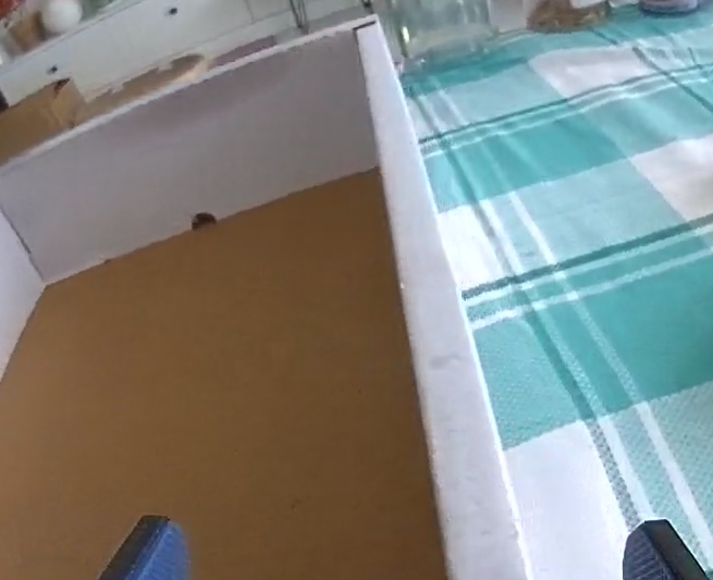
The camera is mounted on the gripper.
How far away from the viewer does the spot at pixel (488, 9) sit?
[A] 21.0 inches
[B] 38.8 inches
[A]
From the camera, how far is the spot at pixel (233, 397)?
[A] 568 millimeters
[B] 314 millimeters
[B]
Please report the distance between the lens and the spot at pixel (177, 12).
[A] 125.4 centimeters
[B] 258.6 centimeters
[B]
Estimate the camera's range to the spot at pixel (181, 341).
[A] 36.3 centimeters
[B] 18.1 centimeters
[A]
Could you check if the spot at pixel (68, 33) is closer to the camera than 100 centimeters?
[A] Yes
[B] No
[B]
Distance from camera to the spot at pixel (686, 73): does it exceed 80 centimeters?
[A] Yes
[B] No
[B]
